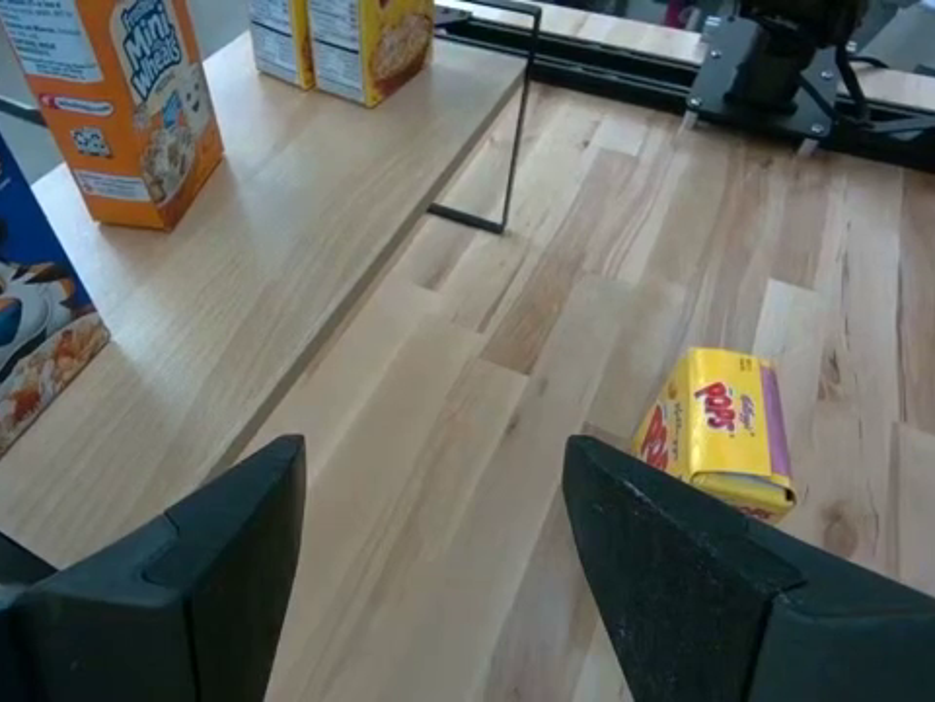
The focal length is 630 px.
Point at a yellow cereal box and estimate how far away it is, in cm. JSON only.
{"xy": [708, 437], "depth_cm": 26.0}
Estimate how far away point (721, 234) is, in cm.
52.3
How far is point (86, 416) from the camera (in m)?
0.25
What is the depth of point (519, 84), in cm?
40.9
